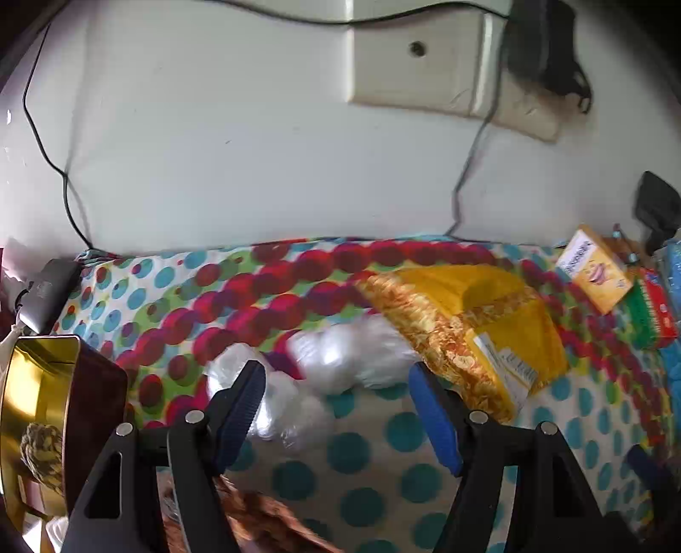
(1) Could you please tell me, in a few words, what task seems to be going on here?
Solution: Reaching for white plastic bundles
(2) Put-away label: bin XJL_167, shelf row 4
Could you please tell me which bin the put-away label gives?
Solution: The label gives bin XJL_167.
(3) What's the depth to the yellow snack bag located at <477, 328>?
Solution: ~11 cm
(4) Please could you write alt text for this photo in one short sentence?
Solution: A two-fingered gripper hovers over a polka-dot cloth scattered with packages, boxes and a gold-lined container.
(5) Estimate how far from the lens the spot at pixel <451, 145> is.
Solution: ~15 cm
(6) Work out which of the spot at pixel <418, 346> and the spot at pixel <341, 166> is closer to the camera.
Solution: the spot at pixel <418, 346>
(7) What's the distance from my viewpoint to the polka-dot cloth located at <362, 451>?
Solution: ~12 cm
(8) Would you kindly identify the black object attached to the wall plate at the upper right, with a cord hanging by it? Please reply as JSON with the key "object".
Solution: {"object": "power adapter"}
